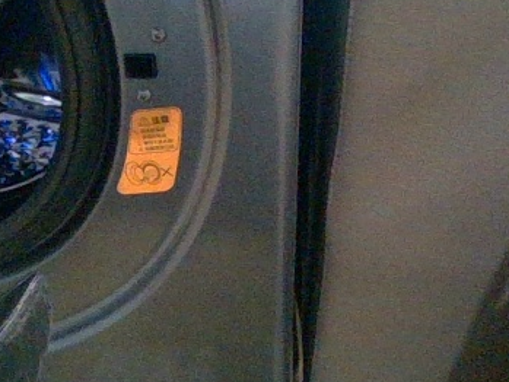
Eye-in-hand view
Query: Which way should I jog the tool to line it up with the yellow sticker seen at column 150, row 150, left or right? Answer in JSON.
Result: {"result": "left"}
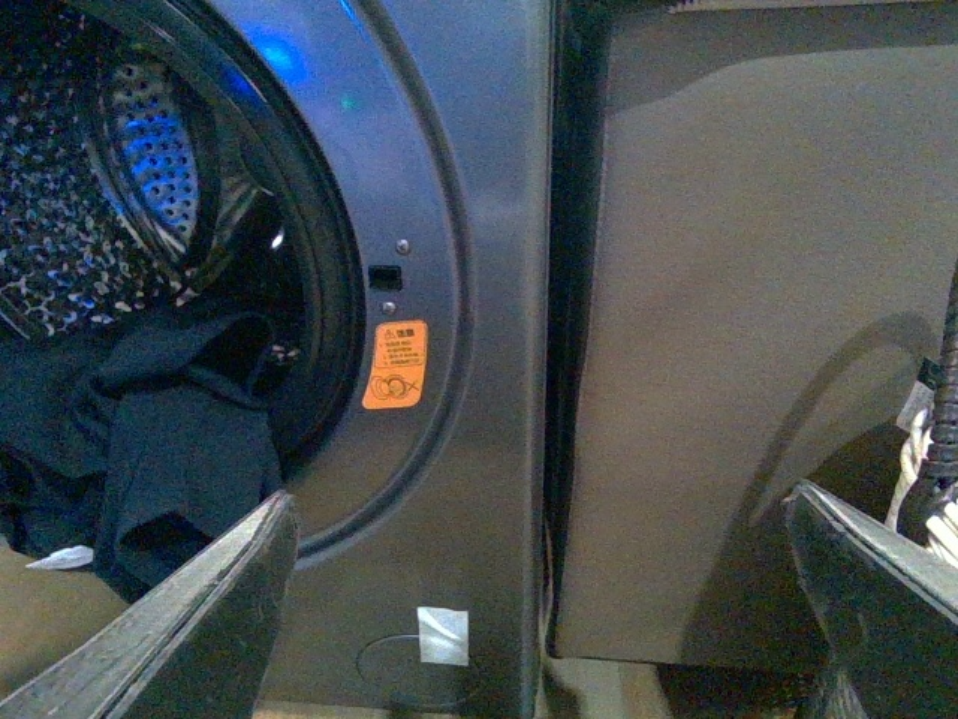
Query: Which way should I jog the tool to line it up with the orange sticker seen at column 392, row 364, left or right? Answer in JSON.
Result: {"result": "left"}
